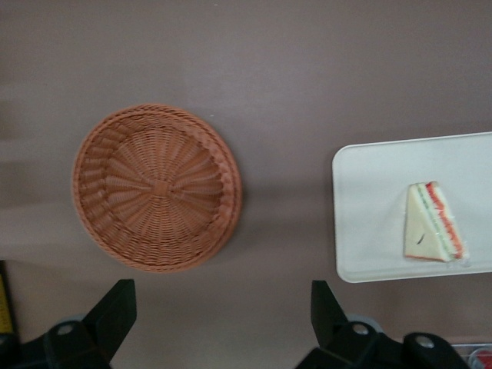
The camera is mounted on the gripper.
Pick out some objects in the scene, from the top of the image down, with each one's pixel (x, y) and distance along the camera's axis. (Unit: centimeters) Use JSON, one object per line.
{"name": "white rectangular tray", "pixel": [371, 181], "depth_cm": 54.4}
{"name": "brown wicker basket", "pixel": [155, 187], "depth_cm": 54.5}

